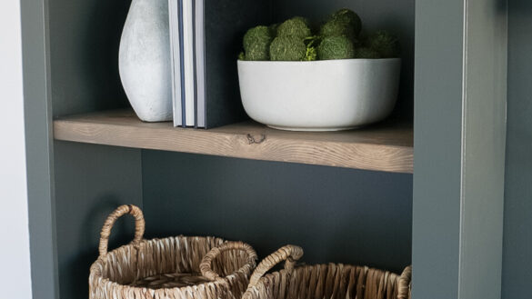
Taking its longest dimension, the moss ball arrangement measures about 0.7 feet.
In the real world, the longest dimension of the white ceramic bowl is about 0.7 feet.
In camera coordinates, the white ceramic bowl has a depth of 4.0 feet.
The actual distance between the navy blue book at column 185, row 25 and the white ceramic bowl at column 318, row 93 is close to 0.8 feet.
